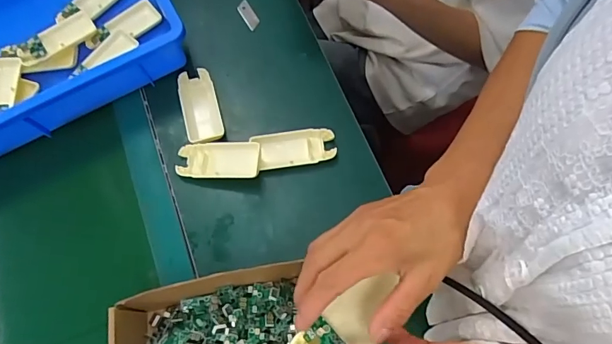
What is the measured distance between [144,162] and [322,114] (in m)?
0.24

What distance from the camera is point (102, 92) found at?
0.57 m

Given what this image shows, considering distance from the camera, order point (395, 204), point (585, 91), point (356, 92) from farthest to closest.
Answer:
point (356, 92), point (395, 204), point (585, 91)

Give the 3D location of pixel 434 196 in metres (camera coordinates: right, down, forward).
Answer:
(0.089, 0.017, 0.306)

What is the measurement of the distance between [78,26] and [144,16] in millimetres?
88

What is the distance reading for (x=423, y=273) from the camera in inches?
11.37

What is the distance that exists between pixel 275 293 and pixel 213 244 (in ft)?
0.34

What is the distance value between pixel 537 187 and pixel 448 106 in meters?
0.60

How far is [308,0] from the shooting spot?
34.39 inches

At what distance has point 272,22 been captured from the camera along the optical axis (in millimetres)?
655

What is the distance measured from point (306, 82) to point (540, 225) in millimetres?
443

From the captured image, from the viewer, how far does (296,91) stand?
0.61 m

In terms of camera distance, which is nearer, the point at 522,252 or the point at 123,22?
the point at 522,252

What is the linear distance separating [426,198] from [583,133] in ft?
0.45

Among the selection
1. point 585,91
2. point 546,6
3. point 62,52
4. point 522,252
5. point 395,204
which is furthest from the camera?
point 62,52

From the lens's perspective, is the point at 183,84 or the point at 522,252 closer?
the point at 522,252

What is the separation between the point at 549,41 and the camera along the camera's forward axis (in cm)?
23.9

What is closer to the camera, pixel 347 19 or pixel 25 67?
pixel 25 67

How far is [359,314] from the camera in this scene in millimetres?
336

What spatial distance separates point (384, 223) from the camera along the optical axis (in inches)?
11.39

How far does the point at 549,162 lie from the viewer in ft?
0.64

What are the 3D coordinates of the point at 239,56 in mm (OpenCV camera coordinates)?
(-95, -166, 633)

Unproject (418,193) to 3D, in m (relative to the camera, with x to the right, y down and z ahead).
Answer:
(0.079, 0.015, 0.311)
